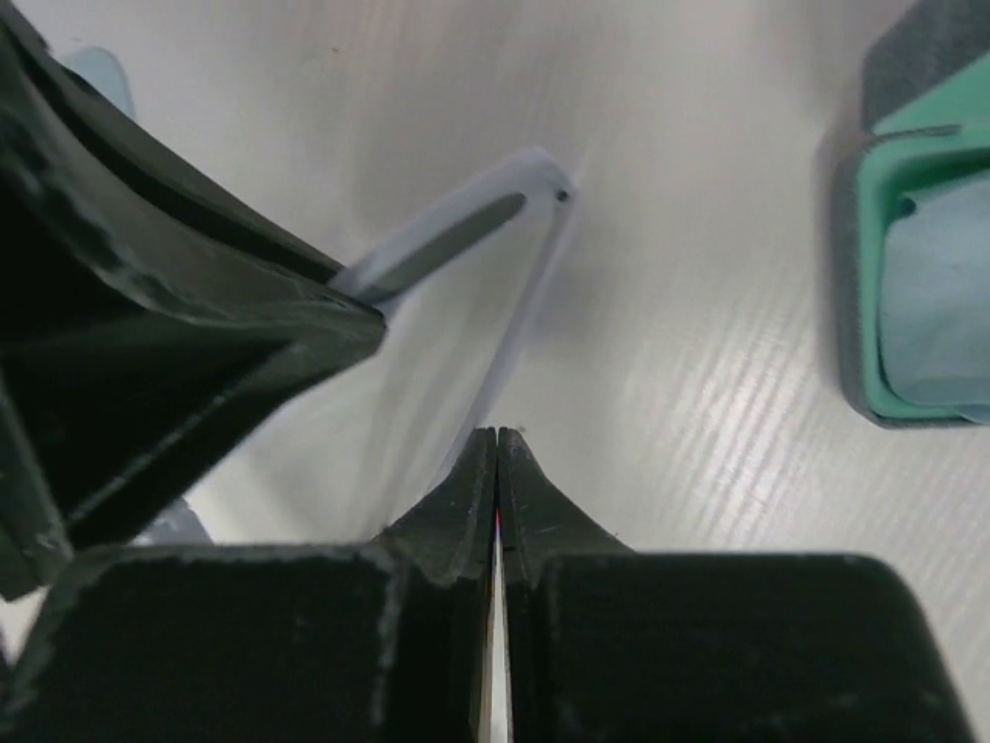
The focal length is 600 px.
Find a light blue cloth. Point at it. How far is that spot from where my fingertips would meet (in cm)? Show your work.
Where the fingertips would meet: at (490, 430), depth ≈ 14.9 cm
Light blue cloth: at (936, 259), depth ≈ 14.5 cm
Ahead = object depth - fingertip depth = 14.5 - 14.9 = -0.4 cm
Right of the fingertips ≈ 11.0 cm
Down from the fingertips ≈ -4.2 cm
Distance = √(ahead² + right² + down²) = √((-0.4)² + 11.0² + (-4.2)²) = 11.8 cm
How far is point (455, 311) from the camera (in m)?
0.17
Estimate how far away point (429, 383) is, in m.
0.18
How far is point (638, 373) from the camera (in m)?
0.17
